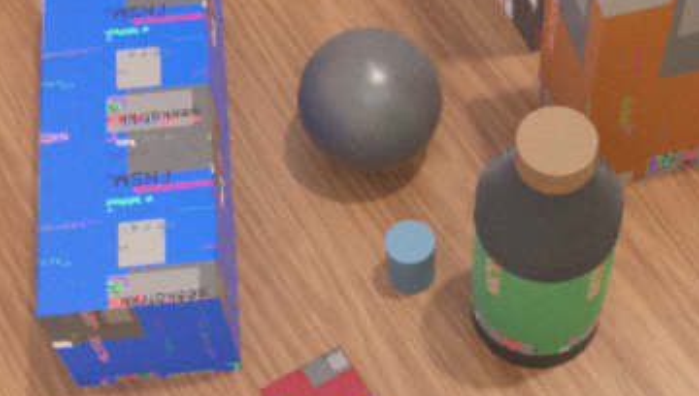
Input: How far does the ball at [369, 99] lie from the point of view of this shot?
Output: Approximately 611mm.
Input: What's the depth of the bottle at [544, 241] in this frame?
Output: Approximately 518mm.
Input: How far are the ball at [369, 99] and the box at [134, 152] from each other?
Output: Approximately 102mm.
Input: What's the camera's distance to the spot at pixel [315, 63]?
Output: Approximately 627mm.
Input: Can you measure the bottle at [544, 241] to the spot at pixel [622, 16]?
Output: Approximately 95mm.
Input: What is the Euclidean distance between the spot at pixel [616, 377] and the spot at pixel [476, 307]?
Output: Approximately 70mm.
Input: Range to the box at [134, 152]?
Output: Approximately 591mm.
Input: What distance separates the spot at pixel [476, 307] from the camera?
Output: Approximately 597mm.
